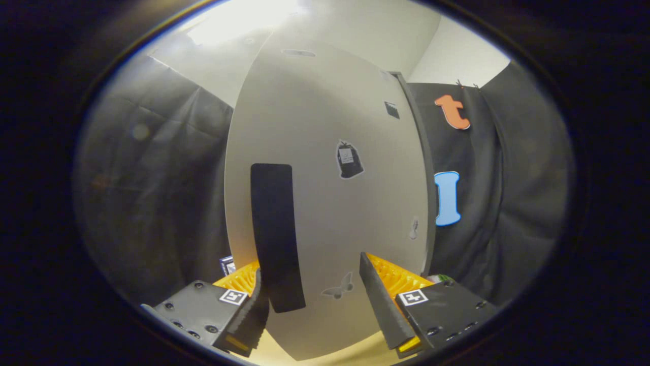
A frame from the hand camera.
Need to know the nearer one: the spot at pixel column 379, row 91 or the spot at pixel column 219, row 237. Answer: the spot at pixel column 379, row 91
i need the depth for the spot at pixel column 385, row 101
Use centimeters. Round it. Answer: 26 centimeters
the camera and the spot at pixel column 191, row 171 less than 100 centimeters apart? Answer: yes
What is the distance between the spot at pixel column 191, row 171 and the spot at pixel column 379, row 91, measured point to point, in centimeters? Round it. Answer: 83 centimeters
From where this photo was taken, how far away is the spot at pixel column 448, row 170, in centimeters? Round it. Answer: 69 centimeters
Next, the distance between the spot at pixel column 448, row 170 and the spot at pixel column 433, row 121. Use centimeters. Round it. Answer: 32 centimeters
